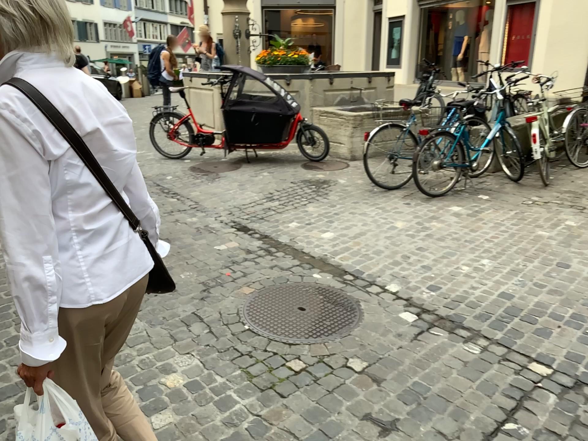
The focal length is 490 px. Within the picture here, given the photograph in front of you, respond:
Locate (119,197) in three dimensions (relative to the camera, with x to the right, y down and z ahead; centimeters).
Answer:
(-42, -6, 120)

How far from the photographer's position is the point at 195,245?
3912mm

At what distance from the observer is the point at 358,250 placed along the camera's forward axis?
3.78 m

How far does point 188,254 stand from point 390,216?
1.89 meters

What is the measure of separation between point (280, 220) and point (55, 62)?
11.3 feet

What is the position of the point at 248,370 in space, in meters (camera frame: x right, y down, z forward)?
(-0.19, 0.71, 2.32)

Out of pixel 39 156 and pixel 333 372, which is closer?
pixel 39 156

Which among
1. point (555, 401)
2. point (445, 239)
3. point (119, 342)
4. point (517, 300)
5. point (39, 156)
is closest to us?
point (39, 156)

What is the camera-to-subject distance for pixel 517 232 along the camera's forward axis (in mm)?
3994

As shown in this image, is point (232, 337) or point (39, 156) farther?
point (232, 337)

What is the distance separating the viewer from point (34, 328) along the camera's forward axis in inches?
42.0

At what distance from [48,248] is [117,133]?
309 millimetres

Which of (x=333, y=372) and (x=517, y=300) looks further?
(x=517, y=300)

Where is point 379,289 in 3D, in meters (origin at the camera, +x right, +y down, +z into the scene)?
(0.58, 0.45, 3.17)

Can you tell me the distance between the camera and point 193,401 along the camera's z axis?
2.09 metres

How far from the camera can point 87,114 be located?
1085 mm

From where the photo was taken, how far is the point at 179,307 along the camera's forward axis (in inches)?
114

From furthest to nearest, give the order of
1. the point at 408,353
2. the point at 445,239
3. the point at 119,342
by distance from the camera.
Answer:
the point at 445,239
the point at 408,353
the point at 119,342

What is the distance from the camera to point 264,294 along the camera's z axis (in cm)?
308

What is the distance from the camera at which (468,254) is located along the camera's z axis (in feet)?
11.9

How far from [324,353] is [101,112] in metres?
1.74

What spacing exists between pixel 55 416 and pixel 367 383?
1.44 meters

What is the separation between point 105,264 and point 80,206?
0.15 meters
